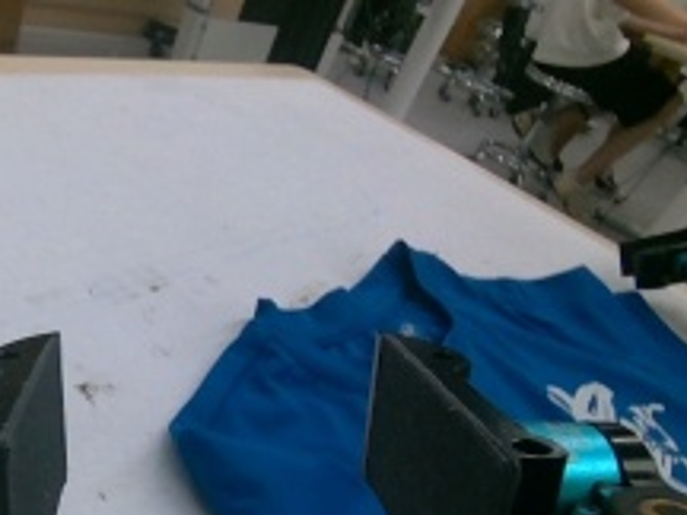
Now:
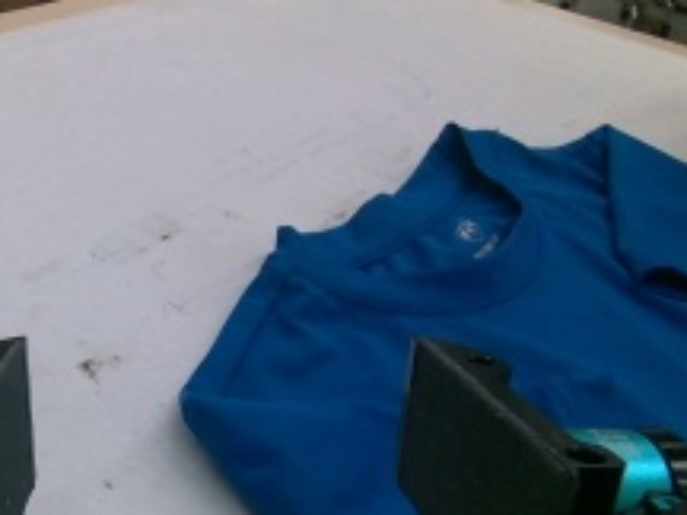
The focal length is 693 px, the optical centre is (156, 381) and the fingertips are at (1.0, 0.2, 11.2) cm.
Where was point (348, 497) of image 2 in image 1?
out of view
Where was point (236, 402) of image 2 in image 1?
[225, 438]
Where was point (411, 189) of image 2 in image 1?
[363, 288]
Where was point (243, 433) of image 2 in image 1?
[232, 466]
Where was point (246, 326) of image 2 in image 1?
[227, 378]
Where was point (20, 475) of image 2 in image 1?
[56, 469]
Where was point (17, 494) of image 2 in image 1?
[53, 488]
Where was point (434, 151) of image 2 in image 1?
[384, 260]
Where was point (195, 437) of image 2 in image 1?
[182, 465]
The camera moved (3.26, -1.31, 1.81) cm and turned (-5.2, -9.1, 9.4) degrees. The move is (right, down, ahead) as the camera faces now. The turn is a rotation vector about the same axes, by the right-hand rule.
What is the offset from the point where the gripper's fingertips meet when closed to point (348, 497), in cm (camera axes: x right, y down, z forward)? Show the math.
In image 1: out of view, so can't triangulate
Depth ≈ 17.4 cm
Right of the camera = (x - centre x) · depth / focal length = (348 - 156) · 17.4 / 693 = 4.8 cm
Down from the camera = (y - centre y) · depth / focal length = (497 - 381) · 17.4 / 693 = 2.9 cm
Offset = (right, down, depth) - fingertips = (4.8, 2.9, 17.4) - (1.0, 0.2, 11.2) = (3.8, 2.7, 6.2) cm
Between the fingers? no
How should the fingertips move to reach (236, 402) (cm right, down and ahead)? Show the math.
In image 1: (225, 438)
Lens distortion: small
Without the rotation = (225, 438) rotated by (5.2, 9.1, -9.4) degrees = (342, 354)
Shift in x = 342 - 236 = 106 px
Pixels from centre = 342 - 156 = 186 px
Depth = (focal length · move right - pixels from centre · move ahead) / shift = (693 · 3.26 - 186 · 1.81) / 106 = (2259.18 - 336.66) / 106 = 1922.52 / 106 = 18.1 cm
Right of the camera = (x - centre x) · depth / focal length = (236 - 156) · 18.1 / 693 = 2.1 cm
Down from the camera = (y - centre y) · depth / focal length = (402 - 381) · 18.1 / 693 = 0.5 cm
Offset = (right, down, depth) - fingertips = (2.1, 0.5, 18.1) - (1.0, 0.2, 11.2) = (1.1, 0.3, 6.9) cm
Between the fingers? no
